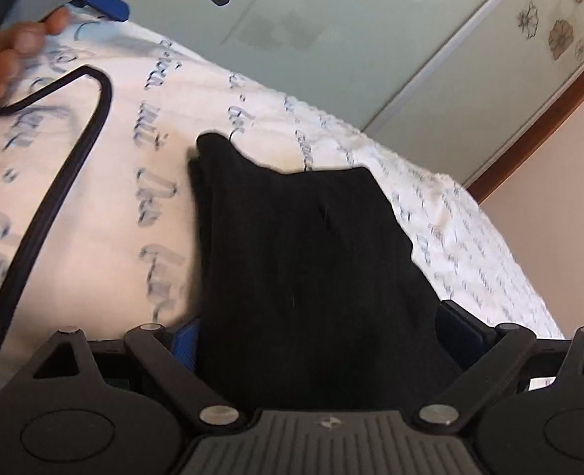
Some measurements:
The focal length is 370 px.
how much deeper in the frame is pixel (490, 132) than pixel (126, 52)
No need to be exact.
96 cm

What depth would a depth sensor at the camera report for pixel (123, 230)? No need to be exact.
14 cm

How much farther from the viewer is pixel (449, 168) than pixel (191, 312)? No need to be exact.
113 cm

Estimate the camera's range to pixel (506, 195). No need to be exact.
137 cm

